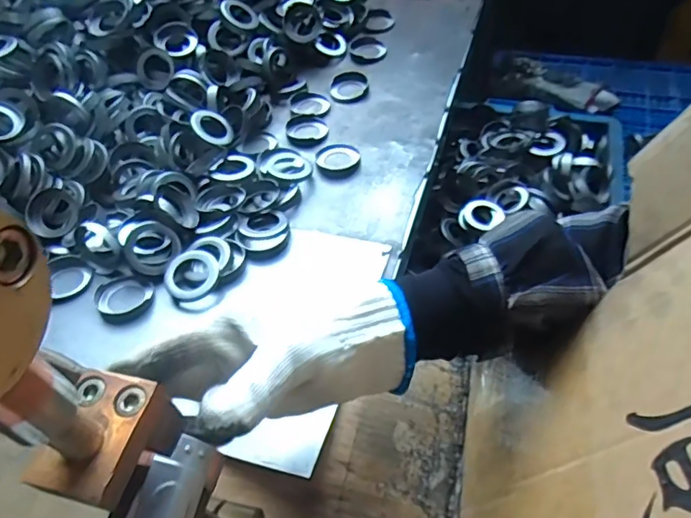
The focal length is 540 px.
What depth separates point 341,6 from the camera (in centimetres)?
80.6

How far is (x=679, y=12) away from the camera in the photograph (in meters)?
1.18

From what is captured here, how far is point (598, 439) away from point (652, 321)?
69 mm

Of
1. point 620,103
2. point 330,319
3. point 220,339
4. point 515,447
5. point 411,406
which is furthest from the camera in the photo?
point 620,103

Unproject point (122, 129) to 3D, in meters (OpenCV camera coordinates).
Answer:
(-0.265, -0.154, 0.641)

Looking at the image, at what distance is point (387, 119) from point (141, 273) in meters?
0.35

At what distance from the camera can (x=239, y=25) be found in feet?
2.38

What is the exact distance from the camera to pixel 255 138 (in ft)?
2.20

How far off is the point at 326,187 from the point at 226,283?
17.2 centimetres

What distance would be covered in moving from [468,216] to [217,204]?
0.32 m

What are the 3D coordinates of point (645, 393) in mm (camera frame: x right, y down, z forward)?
(149, 67, 272)

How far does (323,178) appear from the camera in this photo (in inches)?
24.86

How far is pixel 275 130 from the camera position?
689 mm

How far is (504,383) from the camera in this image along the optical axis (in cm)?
41.1

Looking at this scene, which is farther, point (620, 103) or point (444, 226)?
point (620, 103)

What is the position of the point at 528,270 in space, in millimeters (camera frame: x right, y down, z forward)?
(118, 8, 351)

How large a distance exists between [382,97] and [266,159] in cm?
18.7

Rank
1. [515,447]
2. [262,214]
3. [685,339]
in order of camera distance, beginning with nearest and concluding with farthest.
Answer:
1. [685,339]
2. [515,447]
3. [262,214]

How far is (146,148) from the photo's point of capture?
0.62m

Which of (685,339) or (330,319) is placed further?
(330,319)

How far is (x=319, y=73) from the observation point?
0.76m

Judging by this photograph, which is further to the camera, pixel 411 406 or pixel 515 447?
pixel 411 406

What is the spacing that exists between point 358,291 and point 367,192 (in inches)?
5.05
